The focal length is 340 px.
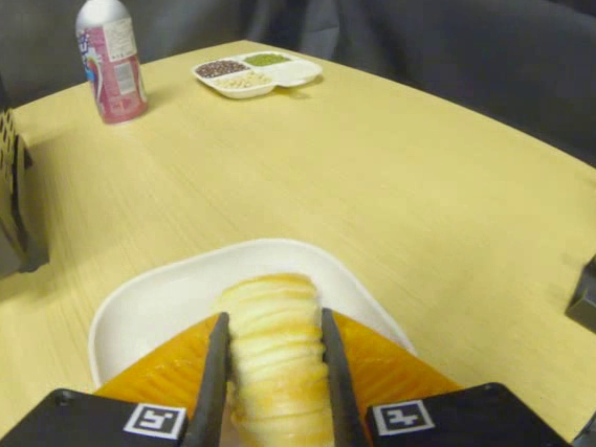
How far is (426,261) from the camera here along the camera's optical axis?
0.193m

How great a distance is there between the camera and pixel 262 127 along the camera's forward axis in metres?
0.302

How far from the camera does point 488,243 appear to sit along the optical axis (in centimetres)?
20.3

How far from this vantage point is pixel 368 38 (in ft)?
2.233

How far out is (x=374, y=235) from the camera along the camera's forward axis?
0.208m

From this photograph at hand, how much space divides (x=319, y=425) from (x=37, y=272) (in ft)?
0.621

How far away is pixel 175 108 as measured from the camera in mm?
340

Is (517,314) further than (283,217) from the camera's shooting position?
No

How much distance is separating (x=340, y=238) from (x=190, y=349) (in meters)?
0.121

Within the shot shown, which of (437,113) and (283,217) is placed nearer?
(283,217)

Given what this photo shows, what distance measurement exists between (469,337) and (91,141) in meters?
0.360

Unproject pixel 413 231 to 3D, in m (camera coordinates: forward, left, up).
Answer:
(0.211, -0.073, -0.007)

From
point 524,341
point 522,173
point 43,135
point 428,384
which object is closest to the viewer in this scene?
point 428,384

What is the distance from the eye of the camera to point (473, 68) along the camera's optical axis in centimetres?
54.5

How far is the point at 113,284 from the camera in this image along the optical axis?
0.559ft

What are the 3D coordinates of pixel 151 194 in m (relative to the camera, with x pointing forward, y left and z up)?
(0.227, 0.104, 0.022)

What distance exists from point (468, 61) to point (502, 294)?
59.3 cm

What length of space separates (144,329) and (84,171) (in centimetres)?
18.3

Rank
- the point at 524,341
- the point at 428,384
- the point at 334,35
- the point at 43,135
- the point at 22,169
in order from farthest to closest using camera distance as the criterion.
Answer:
the point at 334,35 → the point at 43,135 → the point at 22,169 → the point at 524,341 → the point at 428,384

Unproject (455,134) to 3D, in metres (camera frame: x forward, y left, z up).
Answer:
(0.307, -0.159, 0.097)

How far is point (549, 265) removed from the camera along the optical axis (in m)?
0.187

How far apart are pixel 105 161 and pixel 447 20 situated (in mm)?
666

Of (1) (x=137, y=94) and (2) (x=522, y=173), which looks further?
(1) (x=137, y=94)
